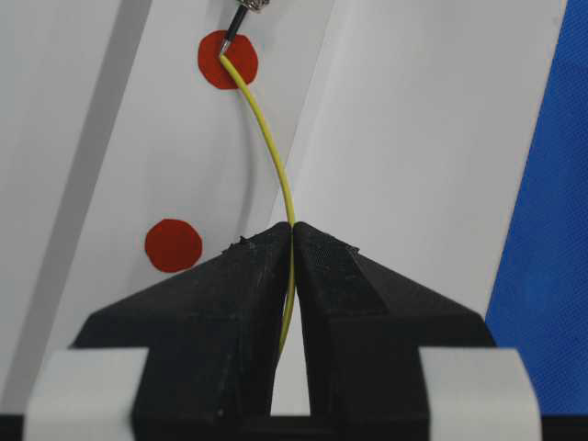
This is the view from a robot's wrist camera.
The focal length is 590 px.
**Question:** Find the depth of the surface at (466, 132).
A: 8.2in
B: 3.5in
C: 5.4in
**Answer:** A

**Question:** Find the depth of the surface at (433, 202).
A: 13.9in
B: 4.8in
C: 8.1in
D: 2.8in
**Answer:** C

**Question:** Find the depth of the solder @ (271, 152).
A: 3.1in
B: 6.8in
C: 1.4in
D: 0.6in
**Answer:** B

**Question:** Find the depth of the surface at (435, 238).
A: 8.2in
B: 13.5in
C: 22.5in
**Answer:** A

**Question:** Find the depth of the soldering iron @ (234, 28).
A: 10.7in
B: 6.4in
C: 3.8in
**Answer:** B

